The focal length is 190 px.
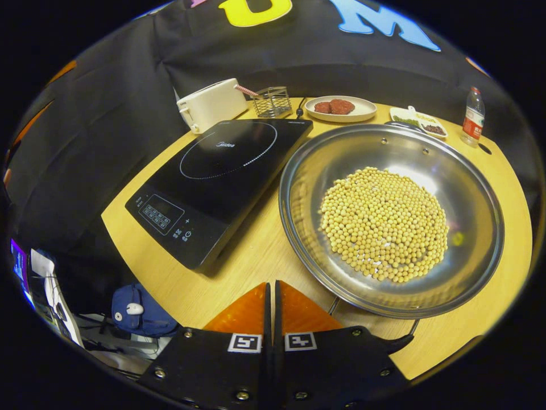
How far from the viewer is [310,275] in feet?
0.584

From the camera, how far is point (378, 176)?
0.233 m

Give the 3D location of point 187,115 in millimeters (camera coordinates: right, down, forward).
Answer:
(-245, -294, 429)

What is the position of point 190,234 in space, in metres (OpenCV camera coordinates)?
(-0.092, 0.038, 0.187)

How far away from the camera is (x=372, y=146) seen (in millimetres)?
236

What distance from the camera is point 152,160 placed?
91.9 centimetres

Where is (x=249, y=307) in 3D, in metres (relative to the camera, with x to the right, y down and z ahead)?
(-0.014, 0.073, 0.097)

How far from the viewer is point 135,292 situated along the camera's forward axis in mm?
528

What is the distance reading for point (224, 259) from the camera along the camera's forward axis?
8.25 inches

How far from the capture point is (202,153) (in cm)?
30.6

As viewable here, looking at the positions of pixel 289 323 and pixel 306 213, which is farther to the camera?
pixel 306 213

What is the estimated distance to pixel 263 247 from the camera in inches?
8.33

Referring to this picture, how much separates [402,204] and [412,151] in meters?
0.109

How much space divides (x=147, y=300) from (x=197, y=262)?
27.13 inches

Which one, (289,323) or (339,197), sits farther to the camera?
(339,197)

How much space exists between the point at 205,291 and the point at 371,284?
183mm

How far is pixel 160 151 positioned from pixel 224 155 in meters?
0.963

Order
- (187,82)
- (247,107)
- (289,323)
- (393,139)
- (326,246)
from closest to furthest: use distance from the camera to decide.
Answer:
(289,323) → (326,246) → (393,139) → (247,107) → (187,82)

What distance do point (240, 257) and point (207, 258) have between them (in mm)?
51

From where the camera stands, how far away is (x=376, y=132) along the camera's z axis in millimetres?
224

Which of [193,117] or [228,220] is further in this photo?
[193,117]

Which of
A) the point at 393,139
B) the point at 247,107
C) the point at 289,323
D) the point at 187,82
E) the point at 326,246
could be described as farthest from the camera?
the point at 187,82

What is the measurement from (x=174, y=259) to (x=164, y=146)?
105.3 centimetres
